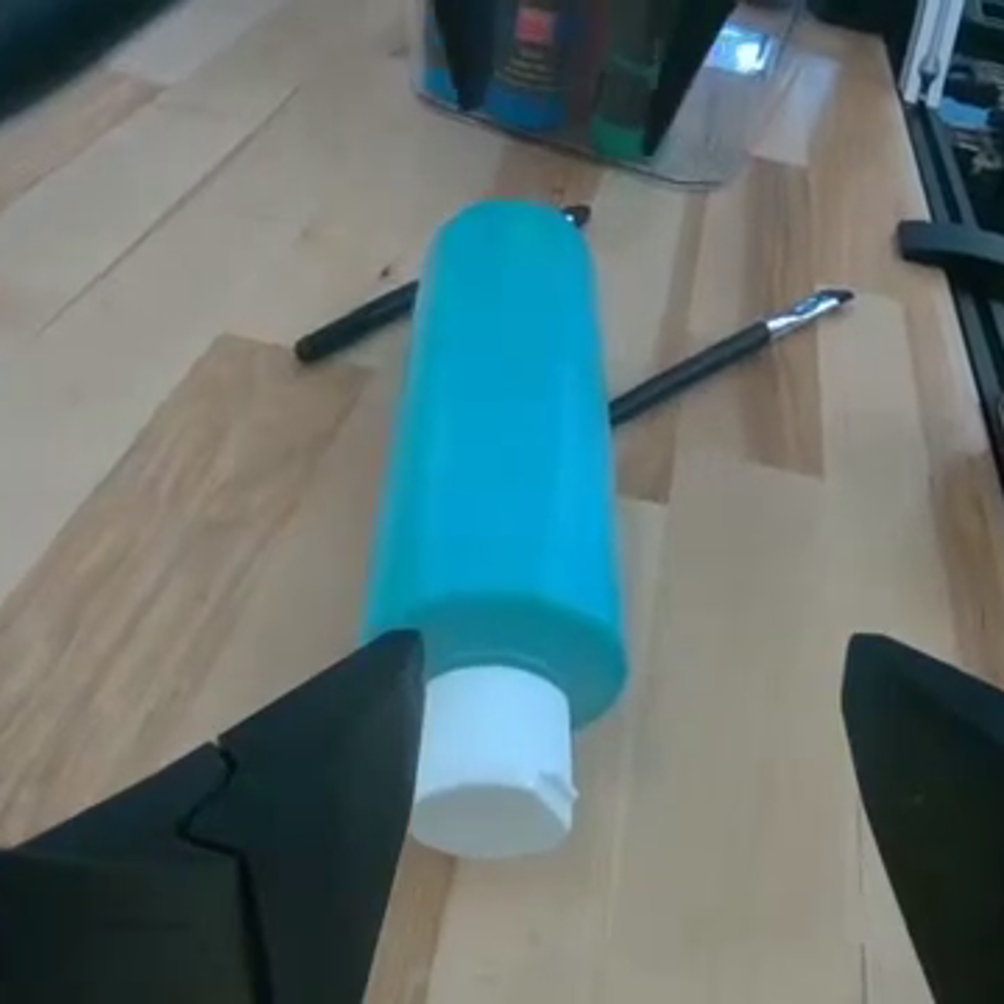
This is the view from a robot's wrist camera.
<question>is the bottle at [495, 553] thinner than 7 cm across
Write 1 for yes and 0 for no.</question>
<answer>1</answer>
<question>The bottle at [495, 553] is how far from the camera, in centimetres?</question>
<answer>About 15.8 cm</answer>
